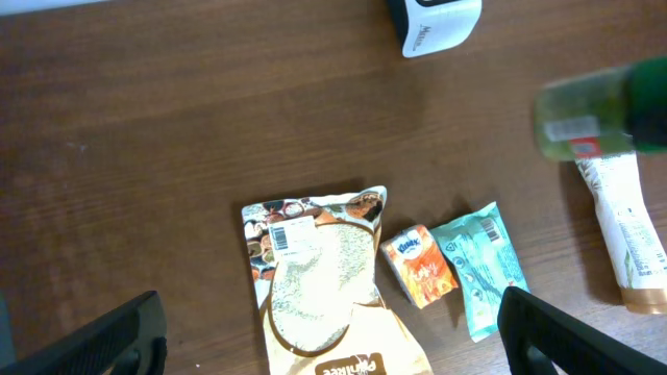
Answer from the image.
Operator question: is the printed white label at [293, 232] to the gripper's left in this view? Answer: Yep
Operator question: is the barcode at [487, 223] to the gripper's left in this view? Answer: Nope
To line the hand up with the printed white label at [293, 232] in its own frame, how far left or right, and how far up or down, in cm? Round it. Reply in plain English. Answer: The sideways and vertical offset from the gripper's axis to the printed white label at [293, 232] is 4 cm left and 13 cm down.
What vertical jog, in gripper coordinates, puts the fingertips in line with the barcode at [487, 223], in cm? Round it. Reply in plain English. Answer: The up/down offset of the barcode at [487, 223] from the tool axis, in the end effector's frame, is 12 cm down.
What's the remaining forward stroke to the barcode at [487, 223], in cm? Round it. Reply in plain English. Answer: The approach depth from the fingertips to the barcode at [487, 223] is about 24 cm.
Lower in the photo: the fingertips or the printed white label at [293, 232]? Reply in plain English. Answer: The fingertips are lower in the photo.
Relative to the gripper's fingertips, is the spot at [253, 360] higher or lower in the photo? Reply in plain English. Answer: In the photo, the spot at [253, 360] appears lower than the gripper's fingertips.
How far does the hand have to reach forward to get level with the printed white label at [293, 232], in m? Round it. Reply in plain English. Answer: The axial distance from the jaws to the printed white label at [293, 232] is 0.23 m.
